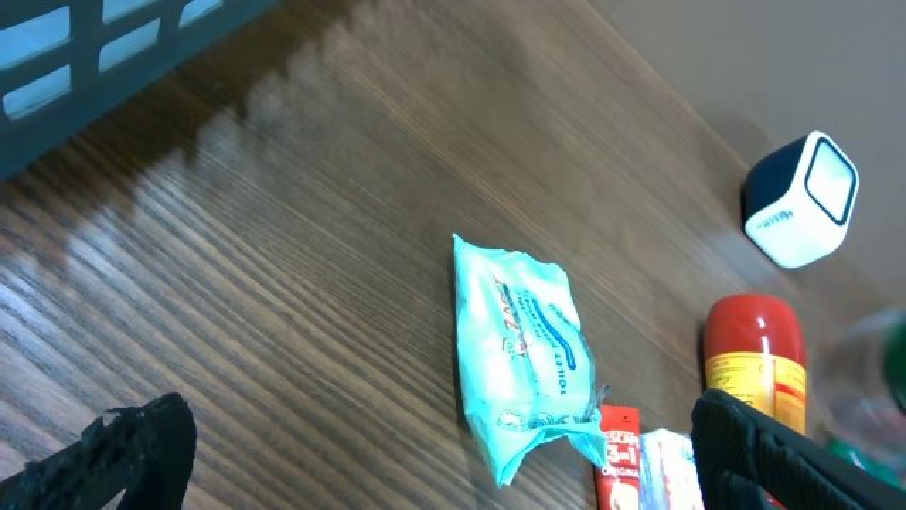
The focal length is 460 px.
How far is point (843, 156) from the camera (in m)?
0.499
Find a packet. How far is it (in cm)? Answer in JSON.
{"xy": [527, 363], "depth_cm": 20.8}
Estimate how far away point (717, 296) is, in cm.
40.4
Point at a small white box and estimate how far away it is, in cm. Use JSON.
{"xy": [800, 189], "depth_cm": 46.1}
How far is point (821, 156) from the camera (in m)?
0.483
